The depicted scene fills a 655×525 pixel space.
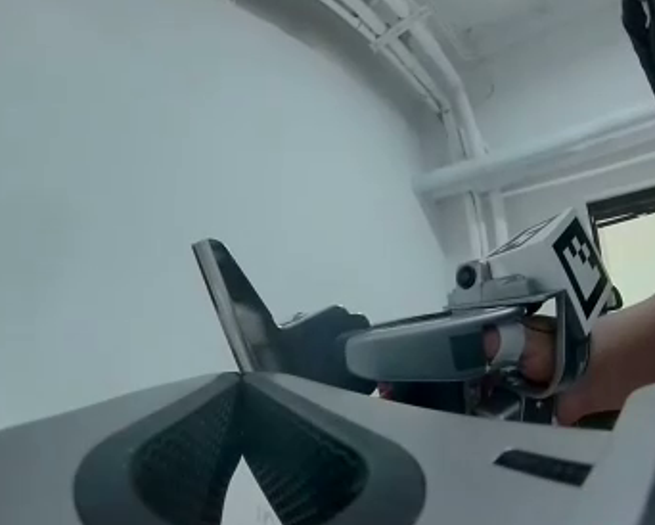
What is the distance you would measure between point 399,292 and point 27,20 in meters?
2.102

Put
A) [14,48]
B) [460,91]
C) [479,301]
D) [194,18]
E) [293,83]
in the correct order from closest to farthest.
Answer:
[479,301] < [14,48] < [194,18] < [293,83] < [460,91]

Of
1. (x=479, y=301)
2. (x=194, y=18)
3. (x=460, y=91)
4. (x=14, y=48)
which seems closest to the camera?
(x=479, y=301)

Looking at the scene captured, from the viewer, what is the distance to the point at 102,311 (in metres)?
0.602

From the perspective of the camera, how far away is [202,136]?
87.5 centimetres

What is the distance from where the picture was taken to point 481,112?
2099 millimetres

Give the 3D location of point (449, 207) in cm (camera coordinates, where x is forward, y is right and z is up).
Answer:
(238.1, 101.3, 42.9)

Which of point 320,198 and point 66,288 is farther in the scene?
point 320,198

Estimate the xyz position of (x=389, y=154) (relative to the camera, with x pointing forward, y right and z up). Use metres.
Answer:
(1.896, 0.438, 0.712)

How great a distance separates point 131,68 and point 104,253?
647mm

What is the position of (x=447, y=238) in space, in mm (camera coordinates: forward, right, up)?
(2382, 980, 180)

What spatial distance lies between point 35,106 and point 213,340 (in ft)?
2.930

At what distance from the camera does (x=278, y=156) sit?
1.141 m

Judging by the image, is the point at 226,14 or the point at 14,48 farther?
the point at 226,14

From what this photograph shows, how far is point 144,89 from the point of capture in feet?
2.351

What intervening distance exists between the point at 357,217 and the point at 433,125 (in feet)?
4.766

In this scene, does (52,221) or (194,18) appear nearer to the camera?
(52,221)

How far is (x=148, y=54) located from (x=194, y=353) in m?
1.045

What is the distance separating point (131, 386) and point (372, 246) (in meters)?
1.276

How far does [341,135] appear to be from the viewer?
151.4 cm

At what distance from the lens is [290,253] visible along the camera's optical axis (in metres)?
1.128

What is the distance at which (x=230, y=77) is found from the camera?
39.05 inches

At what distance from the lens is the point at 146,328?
0.690m
